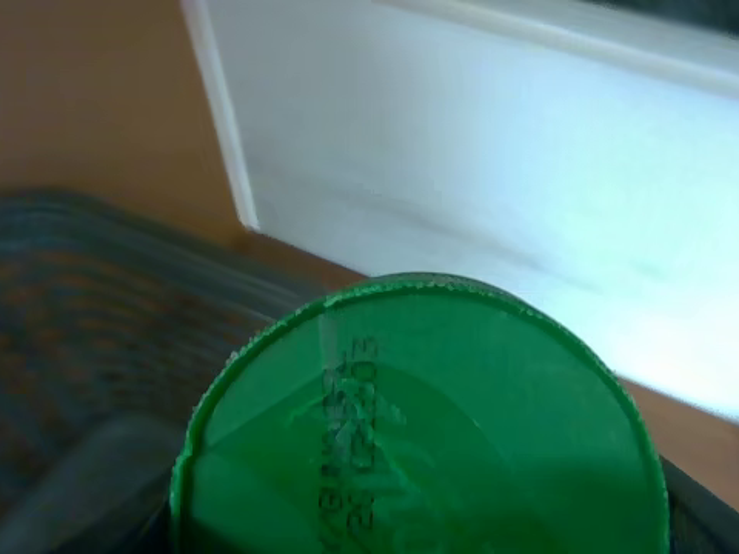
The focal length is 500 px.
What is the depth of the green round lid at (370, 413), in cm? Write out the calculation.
True size: about 5.9 cm
Opposite edges: (196, 413), (636, 413)
Size in the image = 636 - 196 = 440 px
Depth = focal length * true size / size in the image = 500 * 5.9 / 440 = 6.7 cm
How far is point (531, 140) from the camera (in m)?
0.496
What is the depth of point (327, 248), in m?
0.729
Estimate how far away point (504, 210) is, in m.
0.561
